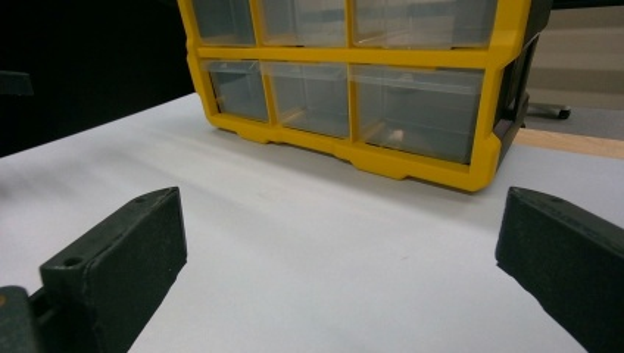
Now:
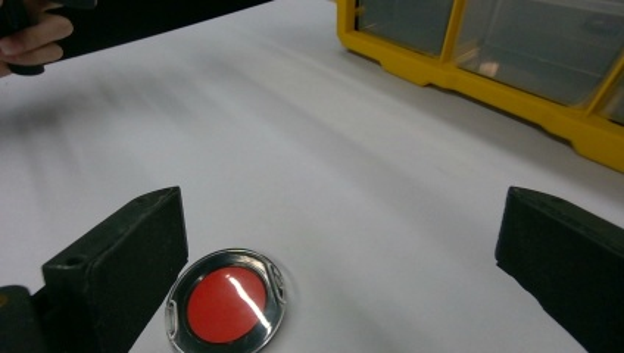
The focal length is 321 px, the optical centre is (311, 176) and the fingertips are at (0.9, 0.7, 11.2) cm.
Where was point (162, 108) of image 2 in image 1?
[52, 192]
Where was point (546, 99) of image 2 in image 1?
[330, 136]
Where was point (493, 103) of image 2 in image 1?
[306, 146]
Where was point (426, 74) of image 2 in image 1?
[264, 134]
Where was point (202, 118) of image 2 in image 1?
[87, 195]
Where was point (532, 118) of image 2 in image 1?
[327, 150]
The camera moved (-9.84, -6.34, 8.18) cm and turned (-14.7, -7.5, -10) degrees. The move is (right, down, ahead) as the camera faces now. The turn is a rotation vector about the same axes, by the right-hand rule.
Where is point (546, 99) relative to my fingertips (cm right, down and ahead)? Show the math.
Same point in image 1: (330, 136)
Lens distortion: small
With the camera's turn undone = (330, 136) rotated by (14.7, 7.5, 10) degrees = (390, 55)
Disparity in x = 390 - 546 = -156 px
Pixels from centre = 390 - 311 = 79 px
Depth = (focal length * move right - pixels from centre * move ahead) / disparity = (321 * (-9.84) - 79 * 8.18) / (-156) = (-3158.64 - 646.22) / (-156) = -3804.86 / (-156) = 24.4 cm
Right of the camera ~ 18.1 cm
Down from the camera ~ -5.9 cm
From the fingertips = (right, down, depth) - fingertips = (18.1, -5.9, 24.4) - (0.9, 0.7, 11.2) = (17.2, -6.6, 13.2) cm
Is that point where the fingertips would close? no
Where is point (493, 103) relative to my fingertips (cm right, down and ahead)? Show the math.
Same point in image 1: (306, 146)
Lens distortion: small
With the camera's turn undone = (306, 146) rotated by (14.7, 7.5, 10) degrees = (362, 62)
Disparity in x = 362 - 493 = -131 px
Pixels from centre = 362 - 311 = 51 px
Depth = (focal length * move right - pixels from centre * move ahead) / disparity = (321 * (-9.84) - 51 * 8.18) / (-131) = (-3158.64 - 417.18) / (-131) = -3575.82 / (-131) = 27.3 cm
Right of the camera = (x - centre x) * depth / focal length = (493 - 311) * 27.3 / 321 = 15.5 cm
Down from the camera = (y - centre y) * depth / focal length = (103 - 176) * 27.3 / 321 = -6.2 cm
From the fingertips = (right, down, depth) - fingertips = (15.5, -6.2, 27.3) - (0.9, 0.7, 11.2) = (14.6, -6.9, 16.1) cm
Is that point where the fingertips would close? no
